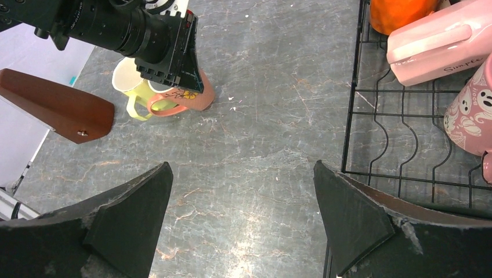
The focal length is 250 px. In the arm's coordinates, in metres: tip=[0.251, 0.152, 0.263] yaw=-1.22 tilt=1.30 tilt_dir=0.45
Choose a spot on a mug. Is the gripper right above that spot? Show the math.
Mug: pixel (469, 112)
Where the gripper would land: (304, 213)
Error right in the picture ≈ 0.193 m
Error up in the picture ≈ 0.084 m
Picture right, in the arm's axes = (cos(yaw), sin(yaw)) = (cos(-1.22), sin(-1.22)) = (0.344, -0.939)
Picture up, in the arm's axes = (-sin(yaw), cos(yaw)) = (0.939, 0.344)
Move = error right × picture right + error up × picture up = 0.193 × (0.344, -0.939) + 0.084 × (0.939, 0.344) = (0.145, -0.152) m
Target = tip + move = (0.251, 0.152) + (0.145, -0.152) = (0.396, 0.000) m
Length of the move = √(0.145² + (-0.152)²) = 0.210 m
Lined up (within 0.02 m)? 0.210 ≥ 0.02, so no
